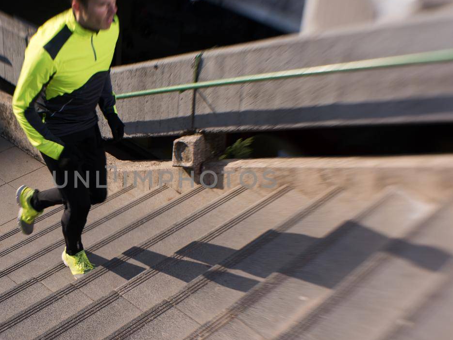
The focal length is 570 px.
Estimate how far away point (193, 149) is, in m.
4.703
